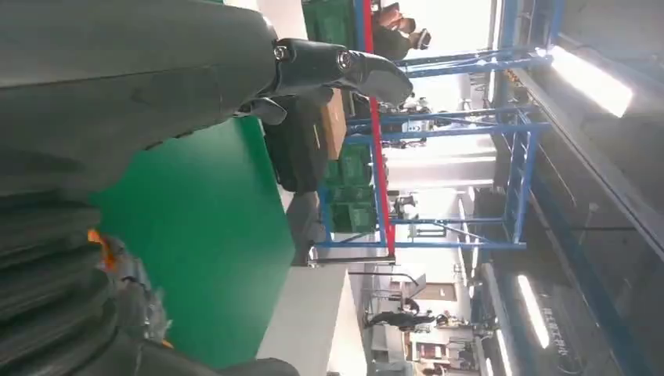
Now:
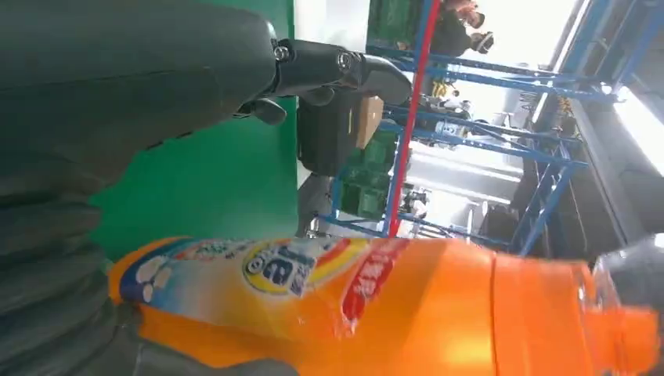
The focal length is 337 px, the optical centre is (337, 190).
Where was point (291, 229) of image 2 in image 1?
[288, 254]
